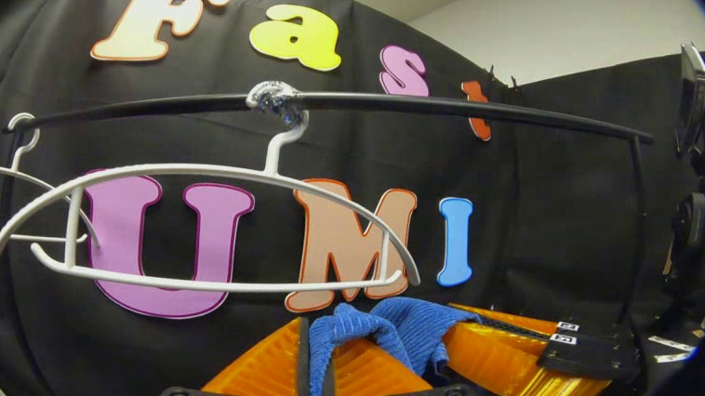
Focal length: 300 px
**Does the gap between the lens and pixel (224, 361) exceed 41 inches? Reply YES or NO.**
NO

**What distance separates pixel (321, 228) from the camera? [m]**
Approx. 0.586 meters

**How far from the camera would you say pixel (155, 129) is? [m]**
Approx. 0.444 meters

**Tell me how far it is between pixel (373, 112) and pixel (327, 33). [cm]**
Approx. 27.1 centimeters

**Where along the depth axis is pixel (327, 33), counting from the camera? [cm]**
Approx. 66.4 centimeters

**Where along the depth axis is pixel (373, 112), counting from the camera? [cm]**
Approx. 70.7 centimeters

